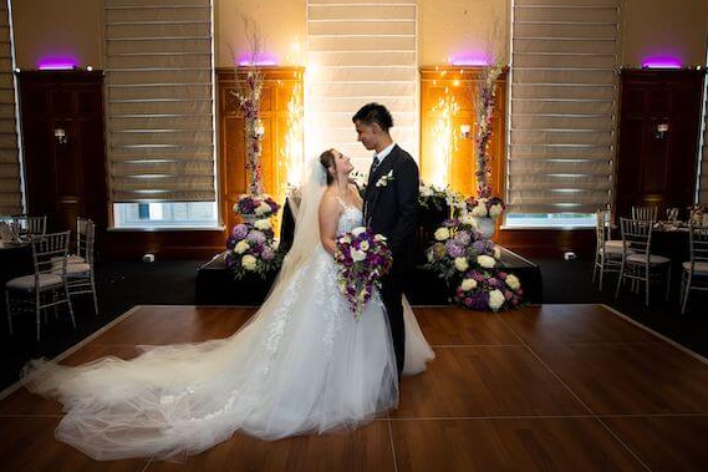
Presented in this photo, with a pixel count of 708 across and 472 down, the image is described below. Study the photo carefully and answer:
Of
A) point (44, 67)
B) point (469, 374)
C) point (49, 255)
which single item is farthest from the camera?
point (44, 67)

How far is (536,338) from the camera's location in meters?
4.96

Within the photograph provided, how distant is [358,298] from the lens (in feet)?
11.2

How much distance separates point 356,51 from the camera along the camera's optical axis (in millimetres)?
8995

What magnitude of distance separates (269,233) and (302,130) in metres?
3.30

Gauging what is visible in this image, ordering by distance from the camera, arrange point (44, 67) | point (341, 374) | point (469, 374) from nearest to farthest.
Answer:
1. point (341, 374)
2. point (469, 374)
3. point (44, 67)

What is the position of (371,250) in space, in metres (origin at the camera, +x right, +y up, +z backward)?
(0.10, -0.08, -3.31)

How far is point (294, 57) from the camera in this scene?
906 cm

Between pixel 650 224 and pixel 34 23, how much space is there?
9132 mm

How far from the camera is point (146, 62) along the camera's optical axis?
29.6 ft

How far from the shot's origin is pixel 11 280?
17.3 feet

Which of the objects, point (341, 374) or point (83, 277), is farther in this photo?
point (83, 277)

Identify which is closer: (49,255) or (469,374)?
(469,374)

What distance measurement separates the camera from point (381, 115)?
355cm

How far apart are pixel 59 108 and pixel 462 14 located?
6.45 metres

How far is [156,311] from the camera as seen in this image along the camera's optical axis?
589 cm

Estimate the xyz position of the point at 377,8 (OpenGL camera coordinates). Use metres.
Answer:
(0.36, 3.49, -8.91)

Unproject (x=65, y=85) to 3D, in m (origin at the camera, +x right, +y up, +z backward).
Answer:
(-4.49, 2.34, -9.00)

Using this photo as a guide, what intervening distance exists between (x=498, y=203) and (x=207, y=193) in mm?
4825

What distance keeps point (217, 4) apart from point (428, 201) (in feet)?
16.8

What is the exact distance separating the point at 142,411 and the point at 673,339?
14.2 ft

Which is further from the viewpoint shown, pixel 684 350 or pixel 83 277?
pixel 83 277

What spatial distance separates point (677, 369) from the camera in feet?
13.9
